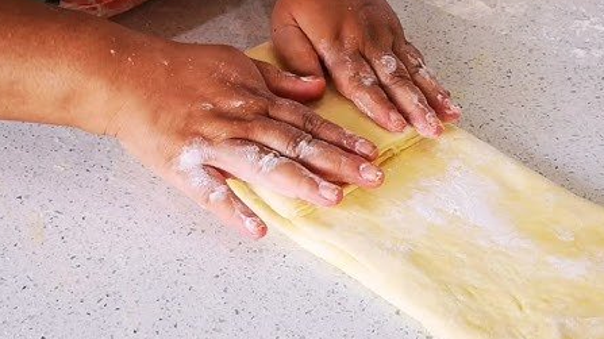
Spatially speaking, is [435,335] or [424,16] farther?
[424,16]

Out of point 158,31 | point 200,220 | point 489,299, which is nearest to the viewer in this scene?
point 489,299

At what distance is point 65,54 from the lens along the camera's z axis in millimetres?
758

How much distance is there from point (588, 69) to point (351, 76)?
0.32 metres

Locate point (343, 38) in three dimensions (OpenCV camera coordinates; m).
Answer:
(0.04, -0.14, 0.84)

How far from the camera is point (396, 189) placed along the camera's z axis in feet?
2.44

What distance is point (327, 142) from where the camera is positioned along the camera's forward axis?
745 millimetres

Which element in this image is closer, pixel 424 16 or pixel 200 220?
pixel 200 220

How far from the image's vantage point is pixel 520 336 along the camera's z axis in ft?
2.09

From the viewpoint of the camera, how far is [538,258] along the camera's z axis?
68 cm

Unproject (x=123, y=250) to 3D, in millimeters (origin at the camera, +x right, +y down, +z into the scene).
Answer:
(-167, 76, 769)

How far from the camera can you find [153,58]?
78 cm

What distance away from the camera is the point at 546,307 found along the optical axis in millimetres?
651

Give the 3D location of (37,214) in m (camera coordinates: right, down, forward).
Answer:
(-0.26, 0.04, 0.80)

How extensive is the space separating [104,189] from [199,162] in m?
0.13

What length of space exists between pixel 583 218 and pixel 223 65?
36 cm

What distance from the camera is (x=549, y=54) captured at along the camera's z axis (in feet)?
3.14

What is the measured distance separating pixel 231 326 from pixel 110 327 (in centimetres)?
11

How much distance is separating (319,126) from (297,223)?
0.10 metres

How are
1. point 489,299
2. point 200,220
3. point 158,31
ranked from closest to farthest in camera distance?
point 489,299 < point 200,220 < point 158,31

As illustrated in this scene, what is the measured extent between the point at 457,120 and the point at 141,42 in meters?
0.32

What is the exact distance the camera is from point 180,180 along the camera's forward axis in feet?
2.46

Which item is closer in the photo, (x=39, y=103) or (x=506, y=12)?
(x=39, y=103)
